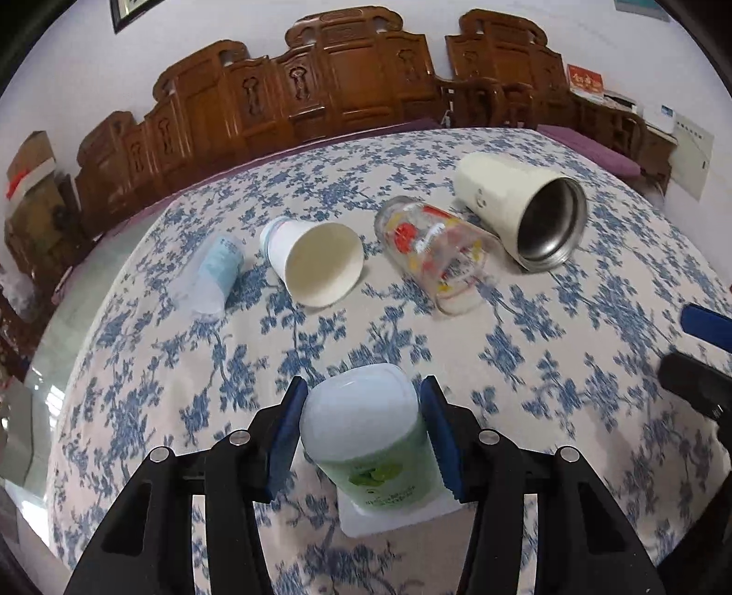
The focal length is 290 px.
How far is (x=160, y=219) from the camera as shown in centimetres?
51.4

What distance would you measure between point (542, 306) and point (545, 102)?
151.7cm

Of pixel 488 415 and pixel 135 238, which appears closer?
pixel 488 415

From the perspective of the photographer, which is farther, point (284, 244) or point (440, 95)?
point (440, 95)

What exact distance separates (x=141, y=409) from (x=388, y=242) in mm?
270

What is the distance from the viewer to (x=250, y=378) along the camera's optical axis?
0.196 metres

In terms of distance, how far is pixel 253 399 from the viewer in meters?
0.182

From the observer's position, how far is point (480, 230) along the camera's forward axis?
182 mm

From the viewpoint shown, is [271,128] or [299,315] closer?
[299,315]

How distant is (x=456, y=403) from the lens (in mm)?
160

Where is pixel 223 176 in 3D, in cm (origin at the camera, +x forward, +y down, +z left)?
(103.4, -52.7, 60.9)

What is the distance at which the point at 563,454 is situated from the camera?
0.200 ft

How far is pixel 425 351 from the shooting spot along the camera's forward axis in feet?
0.626

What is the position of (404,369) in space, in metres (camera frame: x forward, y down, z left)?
(0.184, 0.048, -0.026)

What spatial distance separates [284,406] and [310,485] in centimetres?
8.3

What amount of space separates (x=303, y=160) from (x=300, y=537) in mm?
611

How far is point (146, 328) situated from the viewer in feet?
0.853

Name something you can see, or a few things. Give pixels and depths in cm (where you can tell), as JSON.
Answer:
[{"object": "bench", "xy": [574, 368], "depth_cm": 15.7}, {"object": "blue-labelled plastic cup", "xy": [213, 275], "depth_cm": 23.0}, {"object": "paper cup", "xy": [315, 261], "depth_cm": 21.7}, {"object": "steel tumbler", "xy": [528, 210]}, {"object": "printed glass", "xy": [435, 252]}, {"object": "green cup", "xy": [371, 442], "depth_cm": 8.6}]
